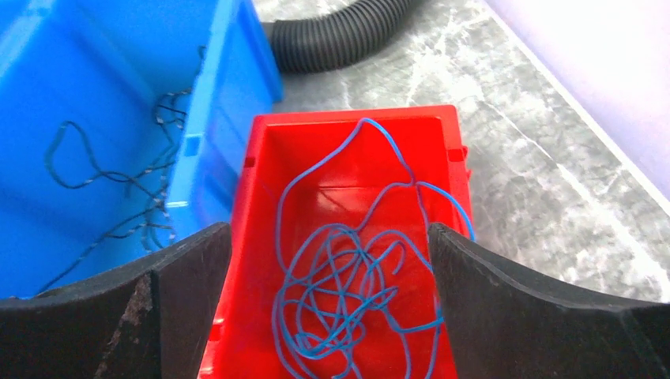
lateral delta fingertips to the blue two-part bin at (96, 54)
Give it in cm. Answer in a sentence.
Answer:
The sideways correction needed to align the end effector with the blue two-part bin is 19.5 cm left.
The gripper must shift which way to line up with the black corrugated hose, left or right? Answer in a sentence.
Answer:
Horizontally, the black corrugated hose is offset from the gripper to the left.
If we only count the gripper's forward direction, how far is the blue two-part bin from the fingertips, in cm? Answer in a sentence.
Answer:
The forward distance from the fingertips along the gripper's pointing direction to the blue two-part bin is 18.0 cm.
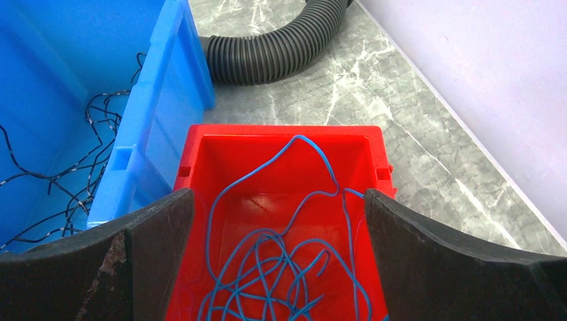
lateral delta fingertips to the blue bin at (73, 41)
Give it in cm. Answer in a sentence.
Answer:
The sideways correction needed to align the end effector with the blue bin is 18.4 cm left.
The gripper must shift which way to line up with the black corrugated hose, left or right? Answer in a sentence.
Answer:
Horizontally, the black corrugated hose is offset from the gripper to the left.
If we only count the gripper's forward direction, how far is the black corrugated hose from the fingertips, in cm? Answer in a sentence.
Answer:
The forward distance from the fingertips along the gripper's pointing direction to the black corrugated hose is 17.6 cm.
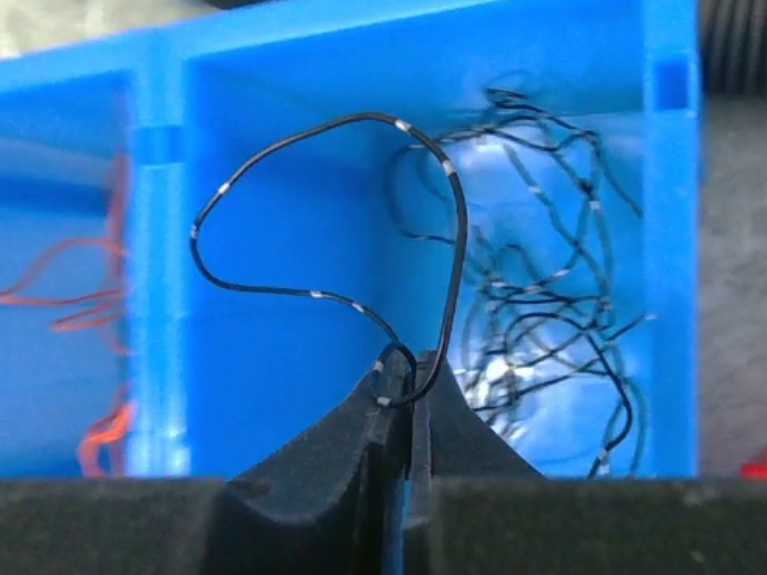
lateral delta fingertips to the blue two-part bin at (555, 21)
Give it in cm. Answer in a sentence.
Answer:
The sideways correction needed to align the end effector with the blue two-part bin is 3.6 cm right.
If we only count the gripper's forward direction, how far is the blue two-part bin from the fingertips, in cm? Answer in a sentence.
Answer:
The forward distance from the fingertips along the gripper's pointing direction to the blue two-part bin is 8.0 cm.
